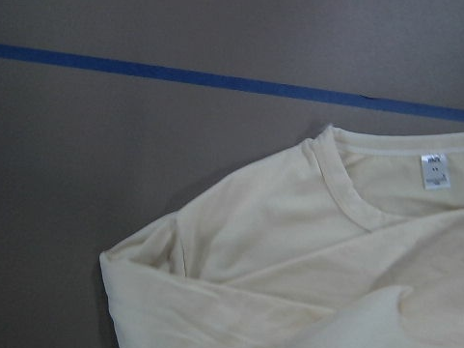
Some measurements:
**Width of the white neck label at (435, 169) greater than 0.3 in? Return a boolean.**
true

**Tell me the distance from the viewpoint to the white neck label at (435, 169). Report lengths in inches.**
Roughly 13.6 in from the viewpoint.

